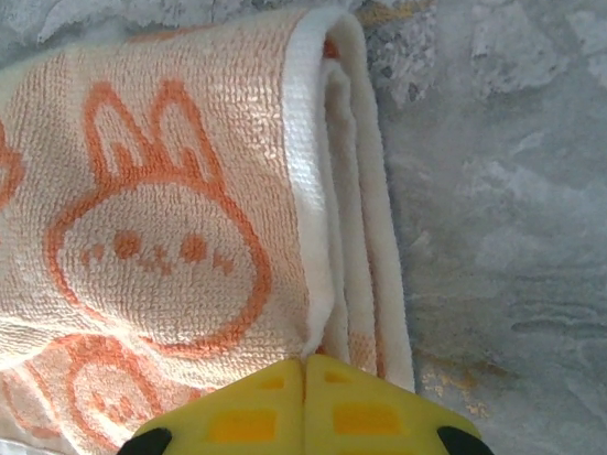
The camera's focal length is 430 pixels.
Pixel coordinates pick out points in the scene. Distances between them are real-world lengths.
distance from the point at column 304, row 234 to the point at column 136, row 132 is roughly 4 cm
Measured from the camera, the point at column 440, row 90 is 8 cm away.
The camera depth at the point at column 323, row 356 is 9 cm.
